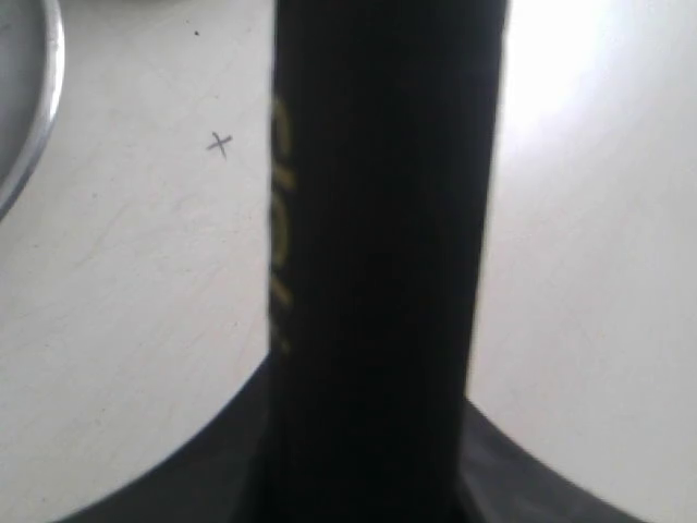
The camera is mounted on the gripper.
Question: how much behind point (34, 72) is point (235, 122)
(in cm) Reply in plain English.
Answer: That's about 3.8 centimetres.

Question: how much behind point (87, 373) is point (614, 154)
(in cm) Reply in plain English.
Answer: That's about 13.5 centimetres.

Question: how much behind point (202, 90) is point (566, 70)
(in cm) Reply in plain English.
Answer: That's about 9.8 centimetres.

Question: Please give distance of point (547, 328) from point (235, 122). (in cm) Reply in plain English.
Answer: About 14.9 centimetres.

Question: What's the depth of point (547, 328) in this frame in cm? Reply in plain English.
Answer: Around 22.3 centimetres.

Question: Taking depth into account, what's the distance between point (566, 70) and point (614, 154) in cm? Reply in plain English.
Answer: 5.0 centimetres or so.

Question: Could you tell me how far apart point (34, 72) and point (87, 373) really are in cm? Reply in plain English.
Answer: roughly 8.4 centimetres

